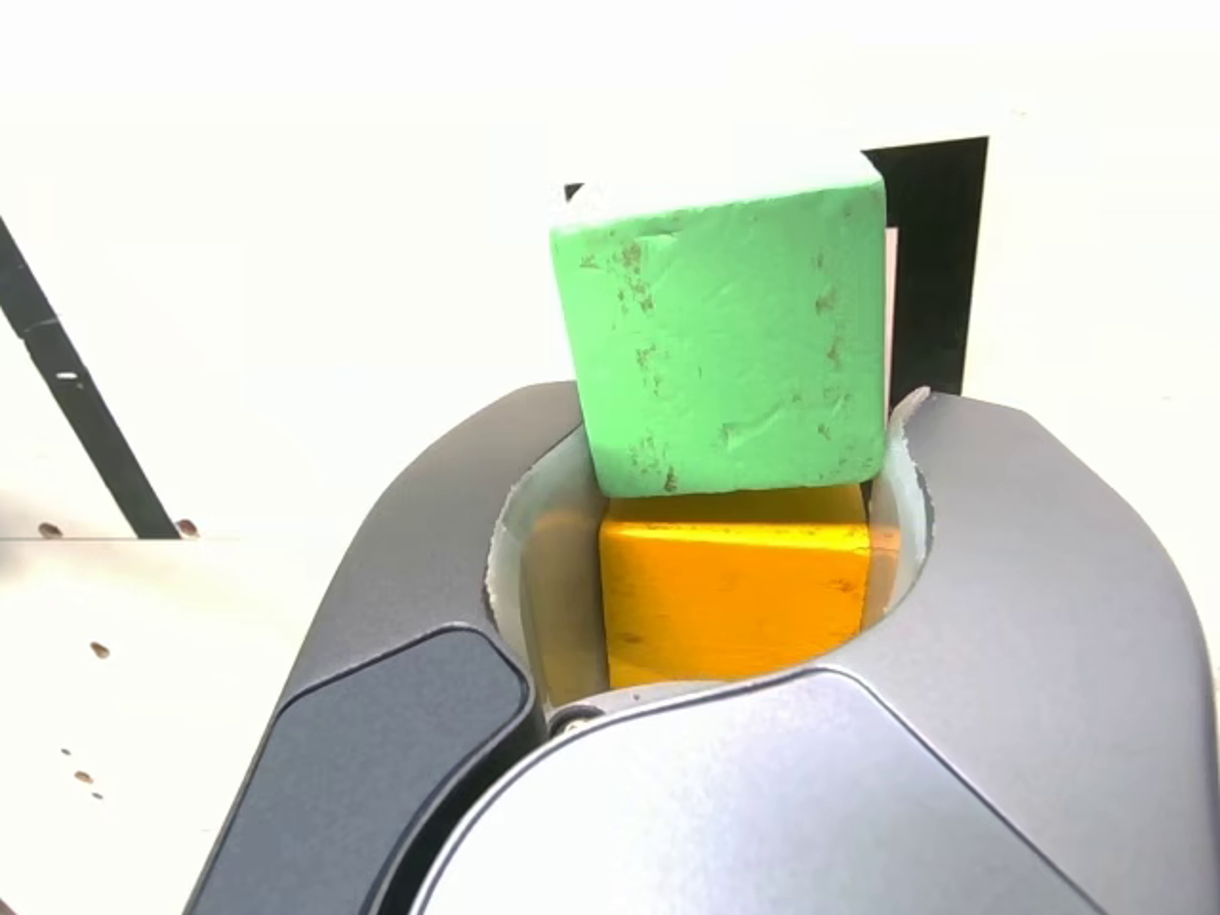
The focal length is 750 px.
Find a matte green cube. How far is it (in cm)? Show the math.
Location: (727, 313)
Opposite edges: (572, 351), (884, 313)
Span in the image = sqrt((884 - 572)^2 + (351 - 313)^2) = 314 px
Real span: about 3.7 cm
Depth = focal length * real span / span in the image = 750 * 3.7 / 314 = 8.8 cm
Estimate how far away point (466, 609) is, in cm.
7.6
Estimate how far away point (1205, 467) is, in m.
0.194
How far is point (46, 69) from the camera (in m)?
0.193
